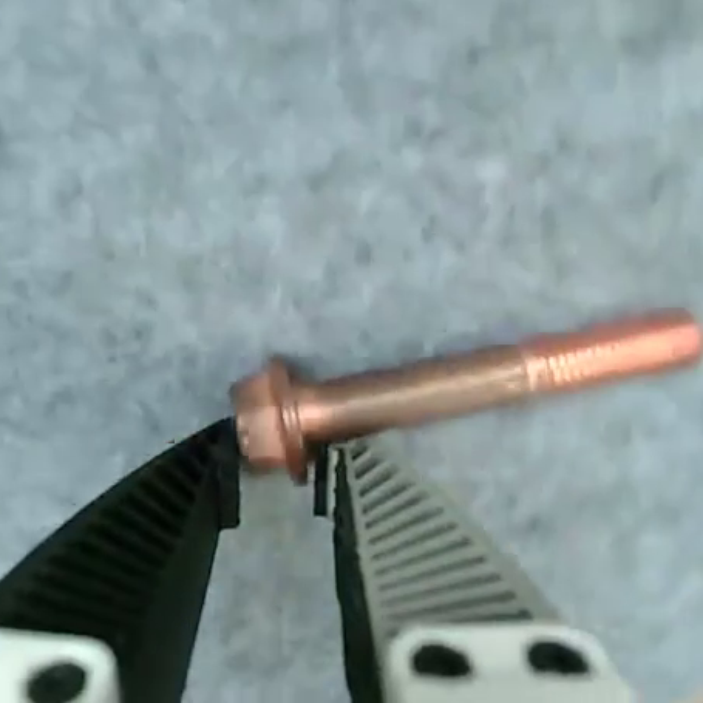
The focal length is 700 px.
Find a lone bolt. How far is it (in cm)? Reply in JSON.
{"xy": [459, 380], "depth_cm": 11.5}
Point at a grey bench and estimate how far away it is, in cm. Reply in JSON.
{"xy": [11, 147], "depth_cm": 9.6}
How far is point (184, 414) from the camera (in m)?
0.121
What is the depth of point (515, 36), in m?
0.093
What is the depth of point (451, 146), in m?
0.100
